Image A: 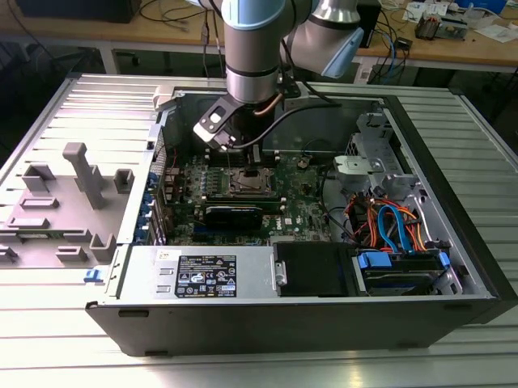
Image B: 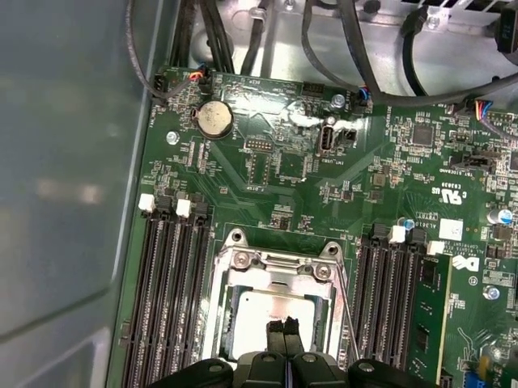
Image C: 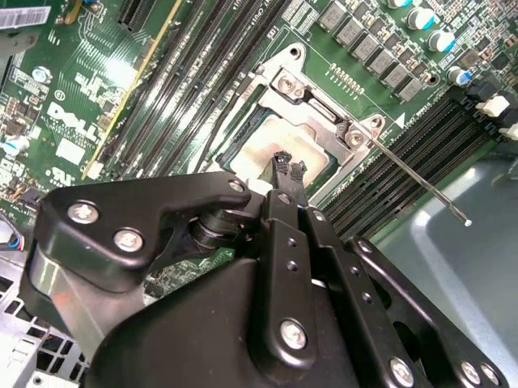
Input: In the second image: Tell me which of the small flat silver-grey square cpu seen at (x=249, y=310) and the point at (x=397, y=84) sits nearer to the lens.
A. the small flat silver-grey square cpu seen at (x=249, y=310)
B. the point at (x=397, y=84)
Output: A. the small flat silver-grey square cpu seen at (x=249, y=310)
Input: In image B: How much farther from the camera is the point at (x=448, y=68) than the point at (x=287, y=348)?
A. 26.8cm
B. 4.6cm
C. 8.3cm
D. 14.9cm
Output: C. 8.3cm
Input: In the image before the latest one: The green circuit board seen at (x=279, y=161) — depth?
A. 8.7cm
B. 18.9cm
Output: B. 18.9cm
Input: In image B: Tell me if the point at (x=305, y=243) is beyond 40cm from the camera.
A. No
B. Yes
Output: A. No
